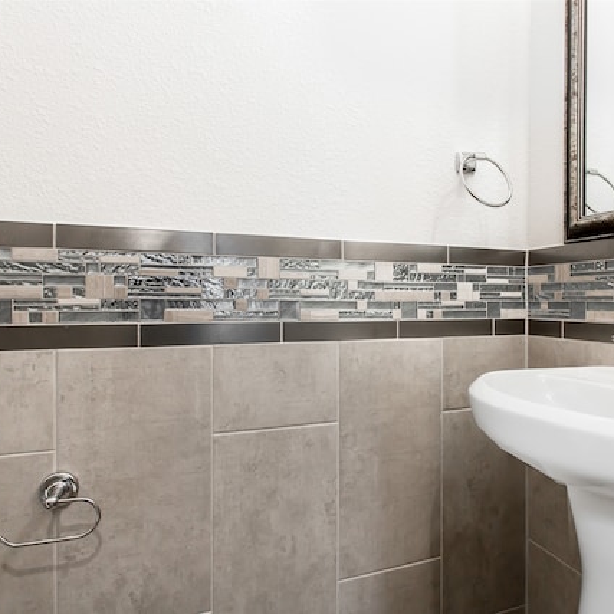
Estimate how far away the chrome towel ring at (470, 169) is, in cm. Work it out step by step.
Edge pixels: (468, 151), (499, 208)
Real size ~ 17.6 cm
Size in pixels = sqrt((499 - 468)**2 + (208 - 151)**2) = 65 px
Focal length ~ 470 px
Distance from the camera = focal length * real size / size in pixels = 470 * 17.6 / 65 = 127.3 cm
